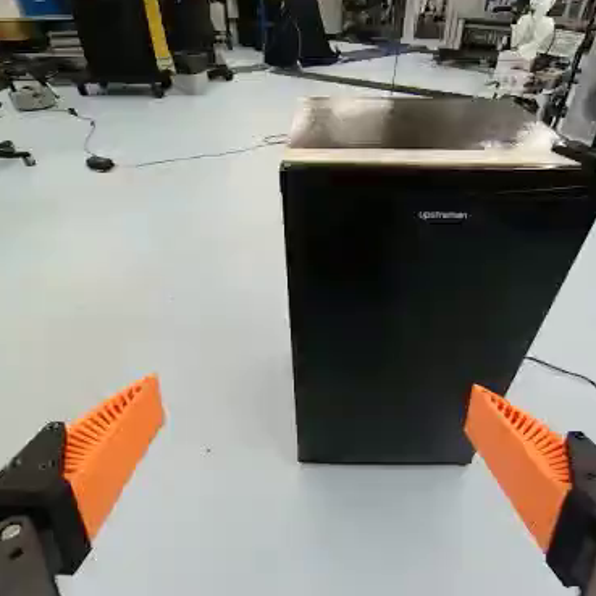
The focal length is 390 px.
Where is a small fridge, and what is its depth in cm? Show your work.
Pixel: (435, 291)
Edges: (286, 280), (564, 280)
Size in the image = 564 - 286 = 278 px
Physical size ≈ 44.8 cm
Distance from the camera = focal length · physical size / size in the image = 390 · 44.8 / 278 = 62.8 cm
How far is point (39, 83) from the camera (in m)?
3.819
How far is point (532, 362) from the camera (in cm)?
130.0
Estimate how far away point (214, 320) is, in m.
1.409
